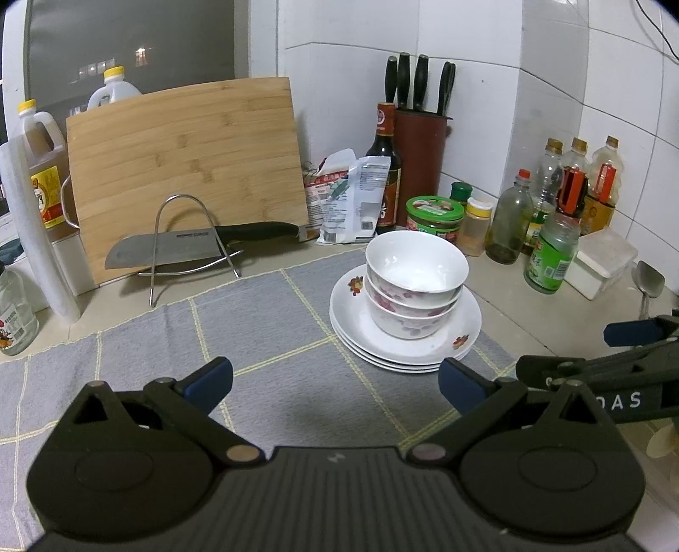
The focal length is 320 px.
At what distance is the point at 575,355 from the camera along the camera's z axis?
34.9cm

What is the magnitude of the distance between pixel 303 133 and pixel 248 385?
18.15 inches

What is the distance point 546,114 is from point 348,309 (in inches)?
22.43

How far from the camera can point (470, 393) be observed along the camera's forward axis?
0.111 metres

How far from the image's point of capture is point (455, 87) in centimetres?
50.3

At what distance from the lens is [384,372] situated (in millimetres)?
338

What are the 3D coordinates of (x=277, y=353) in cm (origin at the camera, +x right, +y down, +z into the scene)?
(-6.9, 8.0, 35.7)

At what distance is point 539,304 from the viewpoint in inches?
17.34

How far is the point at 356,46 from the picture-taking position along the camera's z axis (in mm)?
480

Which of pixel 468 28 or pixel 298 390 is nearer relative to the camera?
pixel 298 390

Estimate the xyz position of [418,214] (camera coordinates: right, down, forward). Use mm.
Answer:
(136, -117, 505)

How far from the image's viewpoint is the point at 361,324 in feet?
1.232

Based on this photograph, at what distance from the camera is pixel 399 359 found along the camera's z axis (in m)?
0.325

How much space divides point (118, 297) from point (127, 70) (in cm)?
42.0

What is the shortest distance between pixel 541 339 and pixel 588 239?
0.987 feet

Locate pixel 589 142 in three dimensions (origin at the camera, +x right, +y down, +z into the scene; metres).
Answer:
(0.711, -0.400, 0.604)

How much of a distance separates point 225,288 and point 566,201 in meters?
0.679

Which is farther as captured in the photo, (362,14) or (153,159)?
(362,14)

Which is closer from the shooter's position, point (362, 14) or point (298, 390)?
point (298, 390)

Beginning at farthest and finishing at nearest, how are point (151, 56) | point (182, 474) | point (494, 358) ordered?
point (151, 56) > point (494, 358) > point (182, 474)

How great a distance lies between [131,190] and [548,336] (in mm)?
634

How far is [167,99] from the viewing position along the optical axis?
1.146 feet

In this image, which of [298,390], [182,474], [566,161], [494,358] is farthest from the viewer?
[566,161]
